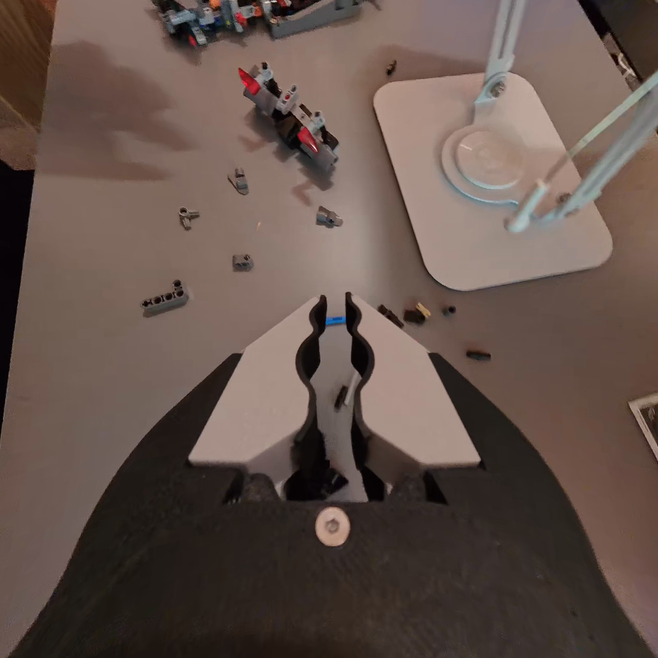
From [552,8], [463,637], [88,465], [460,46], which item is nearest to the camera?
[463,637]

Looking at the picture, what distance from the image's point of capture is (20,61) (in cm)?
50.9

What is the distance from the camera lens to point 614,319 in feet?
0.75

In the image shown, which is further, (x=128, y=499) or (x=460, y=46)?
(x=460, y=46)

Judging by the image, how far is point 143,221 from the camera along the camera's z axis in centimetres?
24.0

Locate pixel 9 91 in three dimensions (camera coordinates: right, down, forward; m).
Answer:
(-0.587, -0.437, 0.547)

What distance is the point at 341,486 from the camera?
0.19m

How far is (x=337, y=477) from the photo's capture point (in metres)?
0.19

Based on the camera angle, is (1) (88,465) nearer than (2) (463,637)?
No

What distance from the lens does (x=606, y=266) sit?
0.24 meters

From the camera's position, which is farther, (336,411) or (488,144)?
(488,144)

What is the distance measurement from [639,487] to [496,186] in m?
0.24

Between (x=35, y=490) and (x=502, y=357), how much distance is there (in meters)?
0.32

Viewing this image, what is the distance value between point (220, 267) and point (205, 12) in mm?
260

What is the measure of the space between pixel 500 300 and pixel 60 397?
1.070 feet

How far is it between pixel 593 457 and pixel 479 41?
0.42 m

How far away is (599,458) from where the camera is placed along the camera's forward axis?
19.9cm

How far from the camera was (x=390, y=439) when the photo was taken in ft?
0.22

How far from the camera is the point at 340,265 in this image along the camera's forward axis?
23.5 centimetres

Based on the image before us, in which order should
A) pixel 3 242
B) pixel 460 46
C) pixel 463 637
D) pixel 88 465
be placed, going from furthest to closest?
1. pixel 460 46
2. pixel 3 242
3. pixel 88 465
4. pixel 463 637

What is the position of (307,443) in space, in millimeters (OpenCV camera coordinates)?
(-5, 28, 72)

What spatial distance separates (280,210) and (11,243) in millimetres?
220

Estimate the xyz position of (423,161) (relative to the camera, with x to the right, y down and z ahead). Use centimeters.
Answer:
(8.6, -15.2, 26.0)
